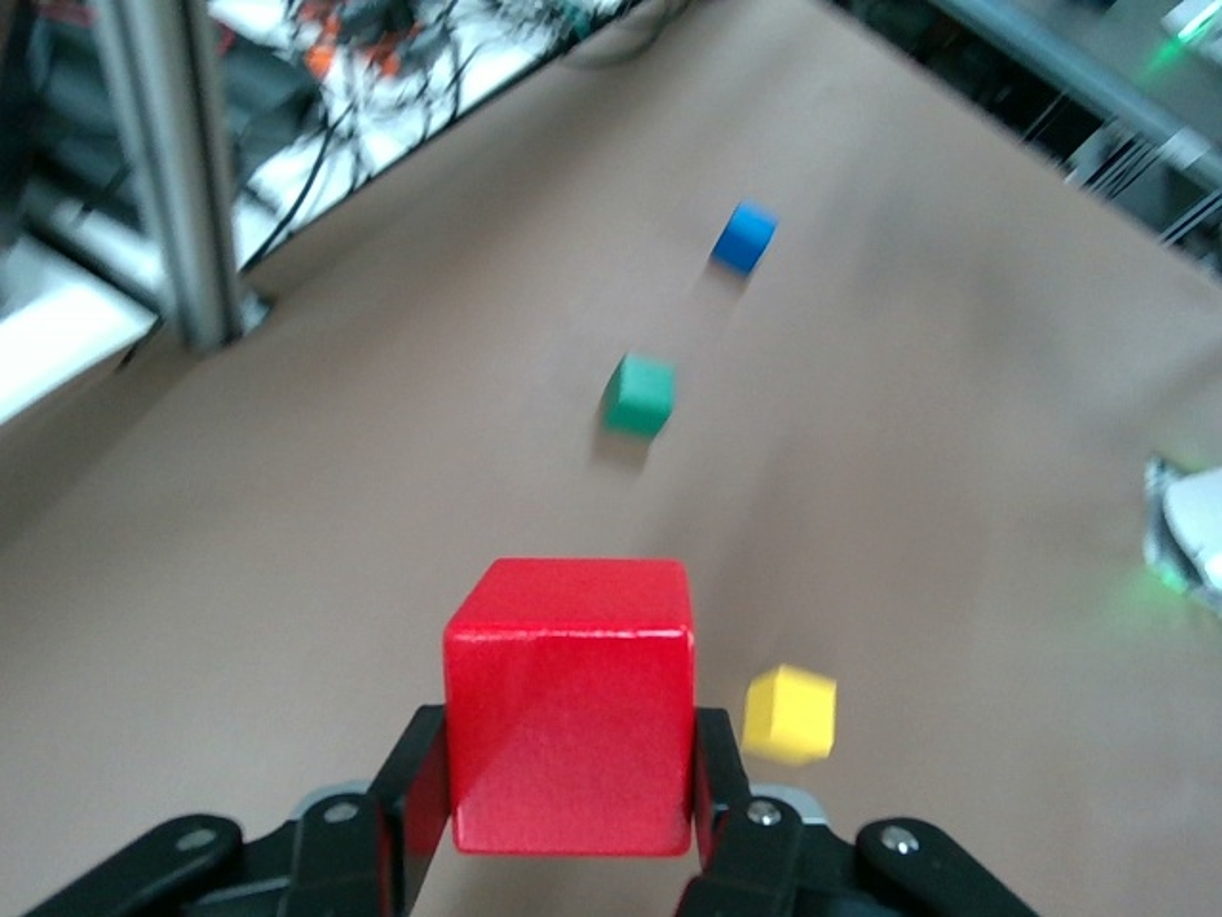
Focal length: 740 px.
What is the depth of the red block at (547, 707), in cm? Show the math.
True span ≈ 4.8 cm
Edge pixels: (445, 707), (694, 707)
Span in the image = 694 - 445 = 249 px
Depth = focal length × true span / span in the image = 740 × 4.8 / 249 = 14.3 cm
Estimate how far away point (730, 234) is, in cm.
82.9
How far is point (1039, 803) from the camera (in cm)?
63.7
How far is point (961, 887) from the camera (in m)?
0.096
